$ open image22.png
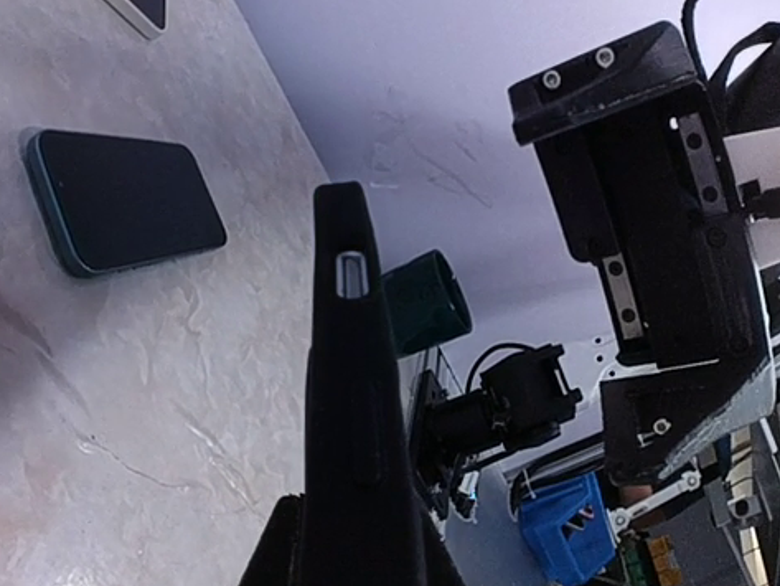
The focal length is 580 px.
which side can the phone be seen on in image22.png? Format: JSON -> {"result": "left"}
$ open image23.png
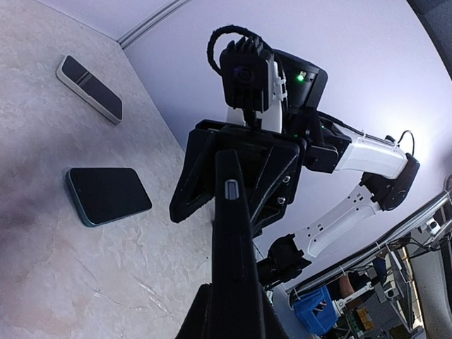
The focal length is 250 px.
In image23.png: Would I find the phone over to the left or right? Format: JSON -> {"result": "left"}
